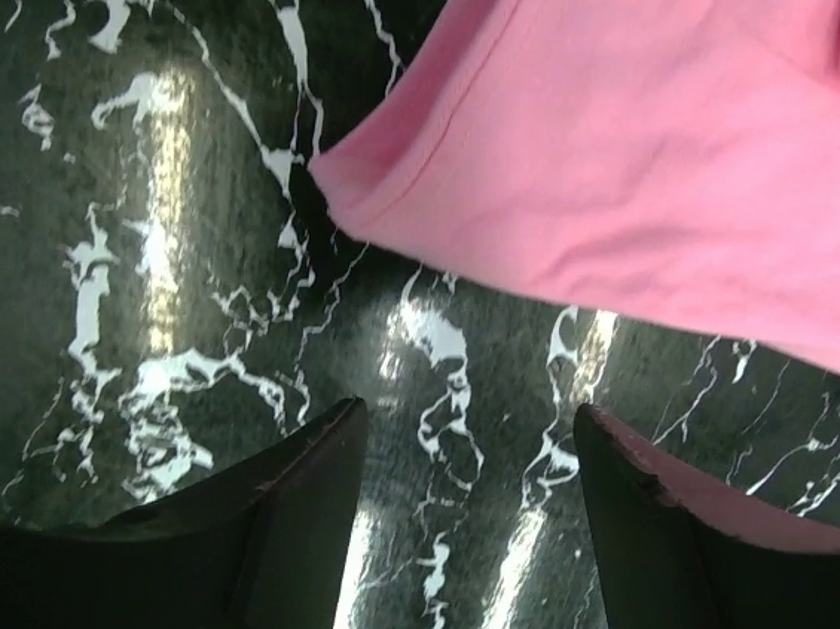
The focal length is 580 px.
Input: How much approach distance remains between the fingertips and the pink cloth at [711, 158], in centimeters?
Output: 8.7
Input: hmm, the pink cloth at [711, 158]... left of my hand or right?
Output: right
